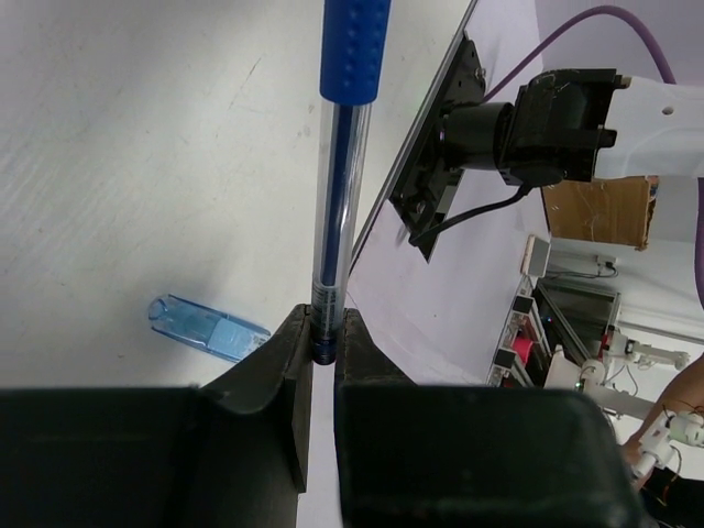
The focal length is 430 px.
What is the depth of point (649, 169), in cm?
31.9
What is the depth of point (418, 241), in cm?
42.7
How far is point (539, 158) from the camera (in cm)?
34.7
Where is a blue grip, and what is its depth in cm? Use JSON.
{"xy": [353, 22], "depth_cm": 7.0}
